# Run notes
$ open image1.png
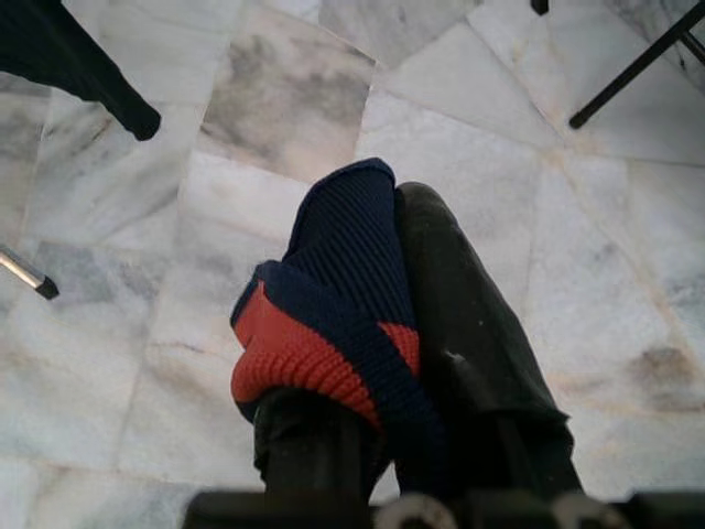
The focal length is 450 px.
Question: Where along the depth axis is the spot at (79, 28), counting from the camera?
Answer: approx. 493 millimeters

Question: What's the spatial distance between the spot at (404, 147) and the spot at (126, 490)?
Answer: approx. 733 millimeters

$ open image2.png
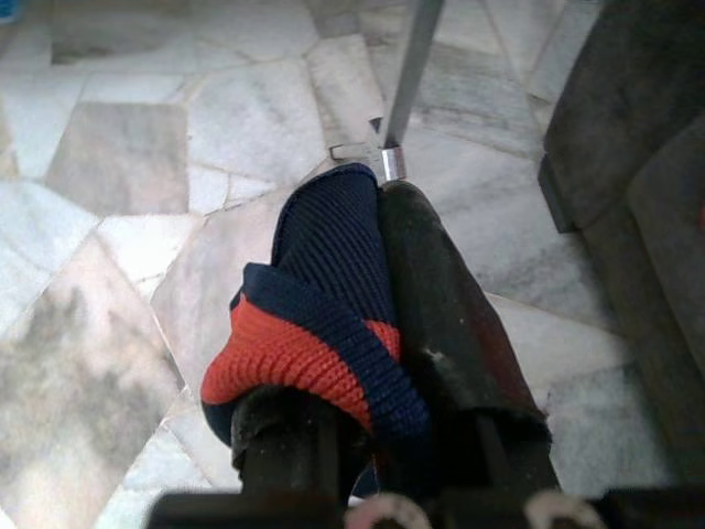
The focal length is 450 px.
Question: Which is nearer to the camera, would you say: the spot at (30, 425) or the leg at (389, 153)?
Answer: the leg at (389, 153)

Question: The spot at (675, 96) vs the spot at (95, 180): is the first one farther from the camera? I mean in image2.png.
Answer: nope

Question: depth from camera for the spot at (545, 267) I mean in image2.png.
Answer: approx. 780 millimeters

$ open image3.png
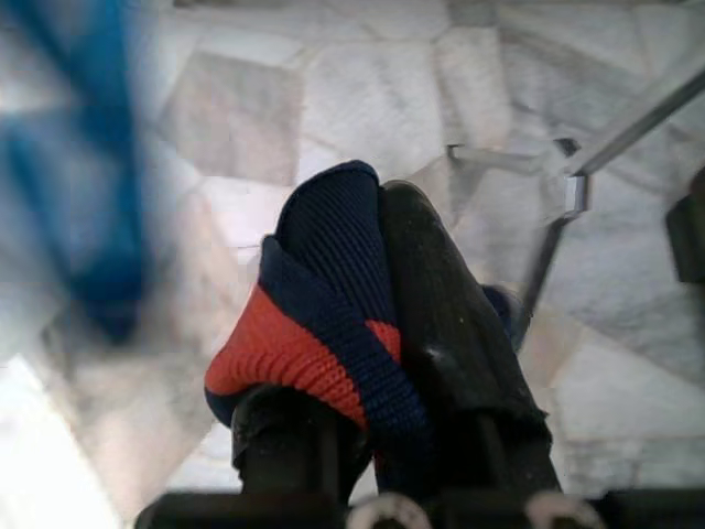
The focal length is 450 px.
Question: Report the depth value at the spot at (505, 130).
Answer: approx. 838 millimeters

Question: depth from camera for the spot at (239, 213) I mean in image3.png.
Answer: approx. 788 millimeters

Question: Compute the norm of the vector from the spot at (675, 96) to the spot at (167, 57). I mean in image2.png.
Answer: approx. 929 millimeters

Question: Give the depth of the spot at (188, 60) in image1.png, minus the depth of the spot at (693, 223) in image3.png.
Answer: 193 millimeters

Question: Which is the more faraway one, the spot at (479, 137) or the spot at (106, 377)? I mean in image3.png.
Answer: the spot at (479, 137)

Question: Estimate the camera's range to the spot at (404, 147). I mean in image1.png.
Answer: approx. 819 millimeters

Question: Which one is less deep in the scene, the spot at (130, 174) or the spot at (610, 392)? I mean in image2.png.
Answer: the spot at (610, 392)

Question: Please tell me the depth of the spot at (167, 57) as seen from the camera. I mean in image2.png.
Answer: approx. 961 millimeters

